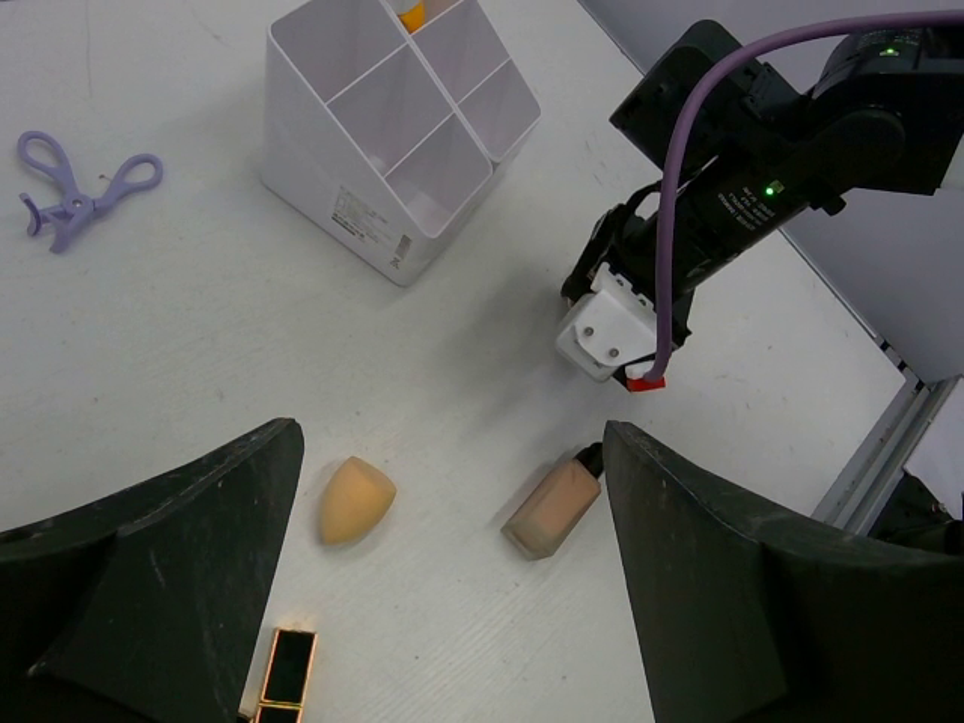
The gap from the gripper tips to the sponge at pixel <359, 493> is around 0.220 m.
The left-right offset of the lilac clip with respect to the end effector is 0.254 m left.
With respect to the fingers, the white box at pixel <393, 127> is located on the left.
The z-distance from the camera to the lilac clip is 0.385 m.
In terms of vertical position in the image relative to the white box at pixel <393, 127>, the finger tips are further down.
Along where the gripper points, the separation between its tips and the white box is 0.355 m.
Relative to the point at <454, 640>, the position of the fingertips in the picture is higher.
